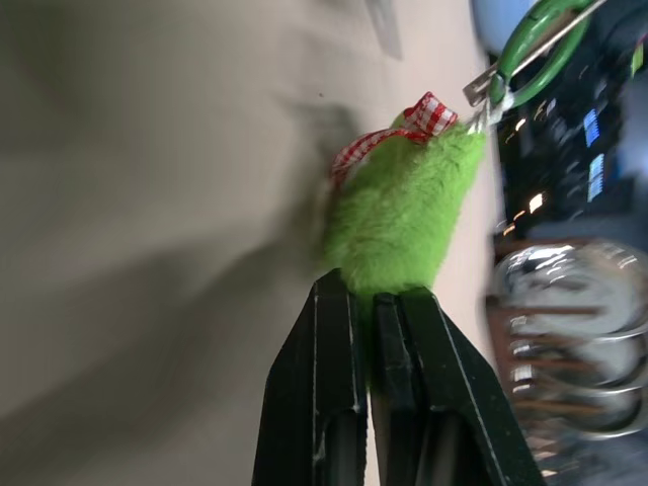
What's the depth of point (423, 230) in this frame?
=> The camera is 8.6 centimetres from point (423, 230).
Which is farther out, point (160, 340) or point (280, 111)?
=> Point (280, 111) is more distant.
Q: distance between point (160, 340) and point (262, 272)?
=> 3.2 centimetres
Say the depth of point (262, 272).
=> Estimated at 10.0 centimetres.
how far is it point (280, 111) to point (318, 288)
=> It comes to 6.2 centimetres.
Compute the depth of point (475, 376) in camera coordinates.
=> Looks like 6.2 centimetres.
